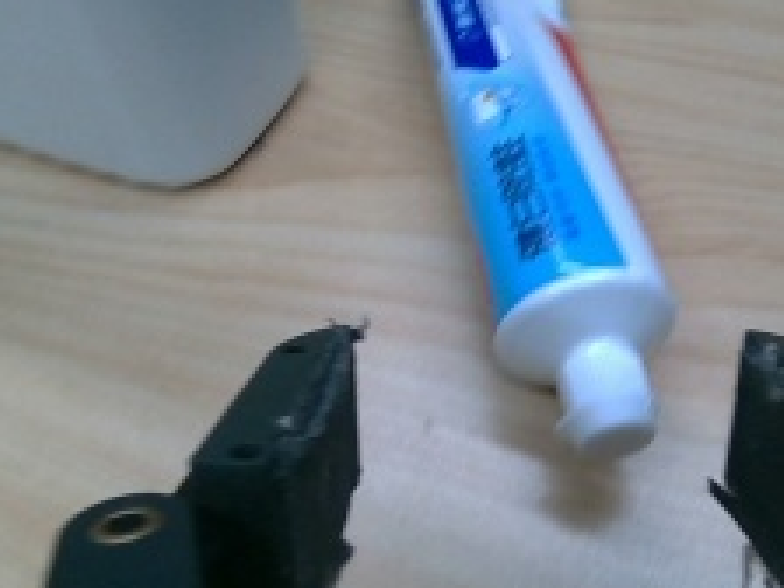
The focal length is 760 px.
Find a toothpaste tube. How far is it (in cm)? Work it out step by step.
Position in the image: (537, 187)
Edges: (470, 209), (620, 176)
Span in the image = √((620 - 470)² + (209 - 176)²) = 154 px
Actual span ≈ 3.2 cm
Depth = focal length × actual span / span in the image = 760 × 3.2 / 154 = 15.8 cm
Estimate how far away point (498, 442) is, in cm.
16.4
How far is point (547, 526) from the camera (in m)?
0.153
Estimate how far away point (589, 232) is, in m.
0.145
